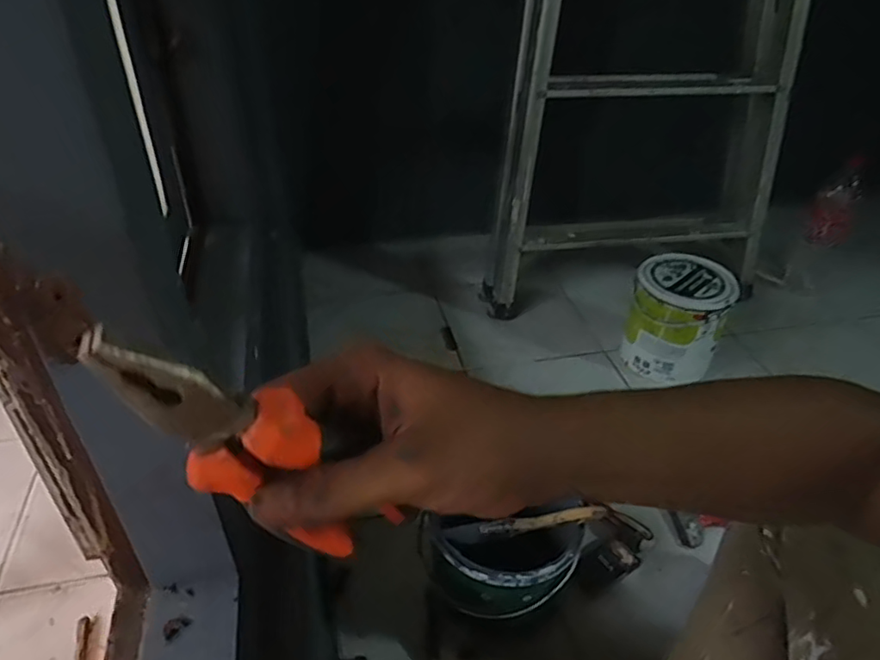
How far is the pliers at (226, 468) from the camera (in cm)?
23.7
